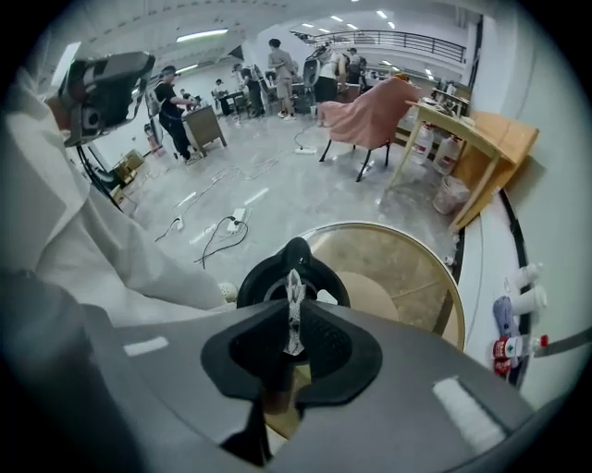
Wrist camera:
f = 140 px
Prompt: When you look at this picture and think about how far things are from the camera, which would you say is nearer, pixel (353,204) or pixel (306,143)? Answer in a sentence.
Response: In this photo, of pixel (353,204) and pixel (306,143), the one closer to the camera is pixel (353,204).

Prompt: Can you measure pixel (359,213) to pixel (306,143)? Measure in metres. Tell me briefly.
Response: The estimated distance from pixel (306,143) to pixel (359,213) is 1.40m.

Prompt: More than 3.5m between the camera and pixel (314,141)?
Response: No.

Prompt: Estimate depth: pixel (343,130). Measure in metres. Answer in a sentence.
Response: Relative to the camera, pixel (343,130) sits at a depth of 1.03m.

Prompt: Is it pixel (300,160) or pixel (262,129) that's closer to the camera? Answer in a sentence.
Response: Between pixel (300,160) and pixel (262,129), the one closer to the camera is pixel (300,160).

